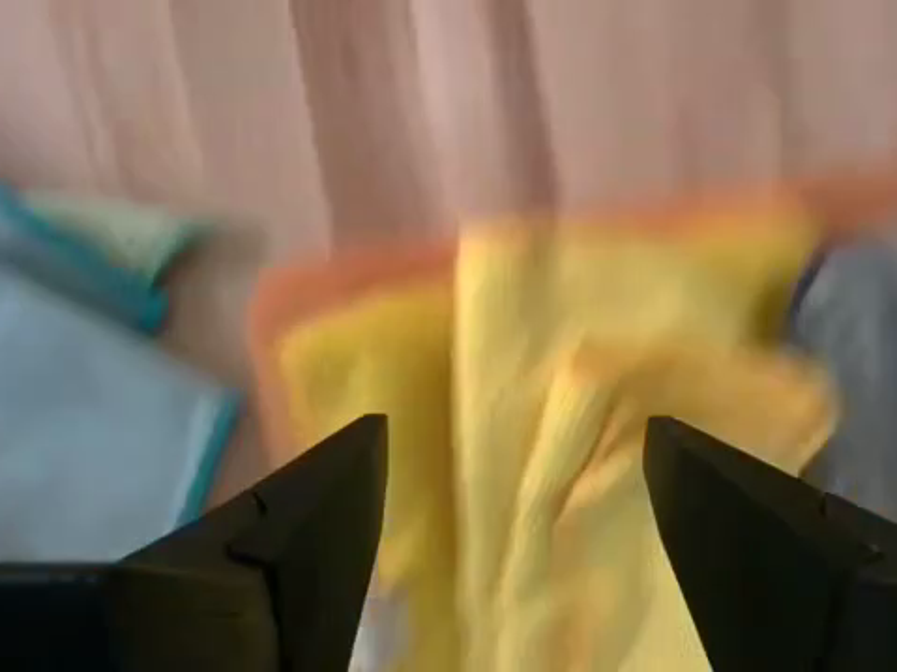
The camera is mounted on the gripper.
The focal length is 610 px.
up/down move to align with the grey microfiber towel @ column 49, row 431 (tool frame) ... Down by 3.1 cm.
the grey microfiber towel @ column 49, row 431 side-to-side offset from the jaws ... Left by 13.7 cm.
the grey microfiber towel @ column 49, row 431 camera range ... 17.9 cm.
